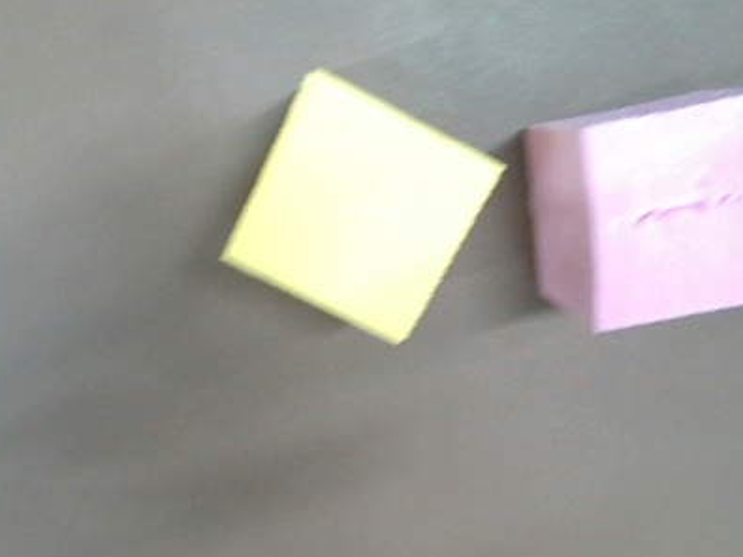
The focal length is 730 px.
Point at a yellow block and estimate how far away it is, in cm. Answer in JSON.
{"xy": [363, 206], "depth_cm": 21.3}
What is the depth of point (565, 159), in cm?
22.6
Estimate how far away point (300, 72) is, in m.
0.256
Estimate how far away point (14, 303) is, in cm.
28.7
